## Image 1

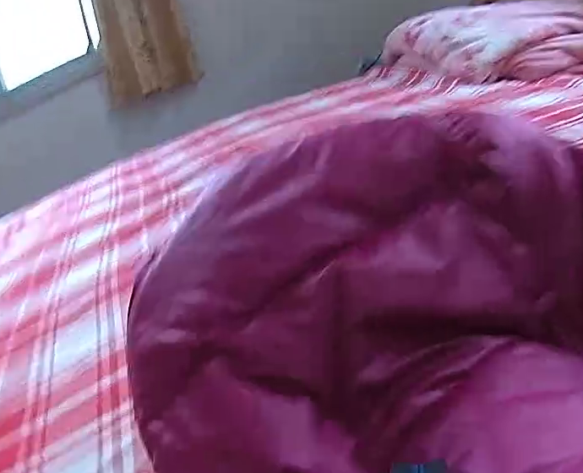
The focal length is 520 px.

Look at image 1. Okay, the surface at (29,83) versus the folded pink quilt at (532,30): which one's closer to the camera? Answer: The folded pink quilt at (532,30).
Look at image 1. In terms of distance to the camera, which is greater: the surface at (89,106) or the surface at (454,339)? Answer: The surface at (89,106).
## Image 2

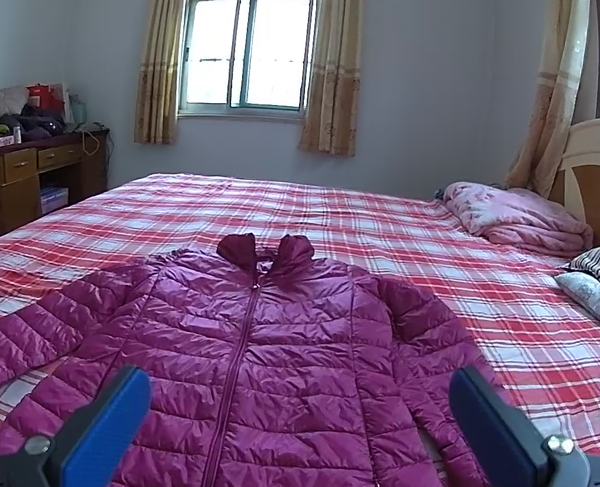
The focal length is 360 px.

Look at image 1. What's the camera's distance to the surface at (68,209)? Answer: 38.2 inches.
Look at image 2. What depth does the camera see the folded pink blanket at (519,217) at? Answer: 42.3 inches.
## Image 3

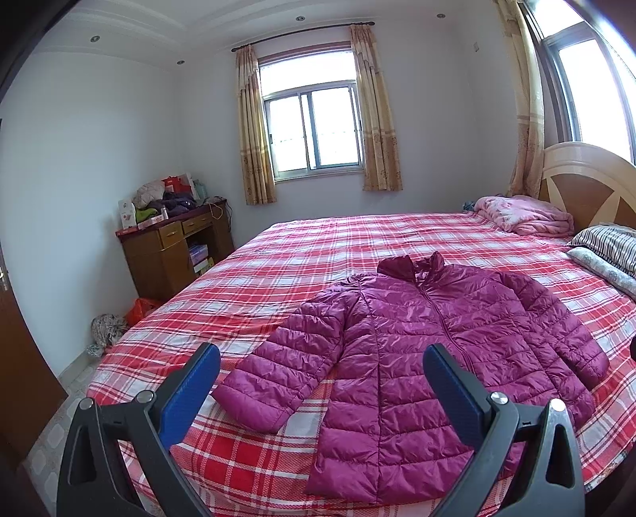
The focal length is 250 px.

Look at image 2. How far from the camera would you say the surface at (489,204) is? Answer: 45.4 inches.
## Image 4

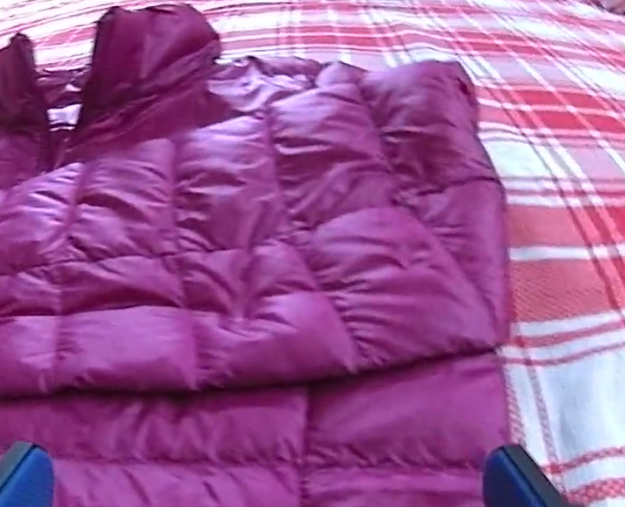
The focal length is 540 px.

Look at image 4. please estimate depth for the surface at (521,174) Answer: 10.8 inches.
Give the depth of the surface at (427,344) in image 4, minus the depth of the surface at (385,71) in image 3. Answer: -62.6 inches.
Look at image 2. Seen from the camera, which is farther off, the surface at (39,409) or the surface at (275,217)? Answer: The surface at (275,217).
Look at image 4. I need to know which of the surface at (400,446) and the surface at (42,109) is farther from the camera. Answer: The surface at (42,109).
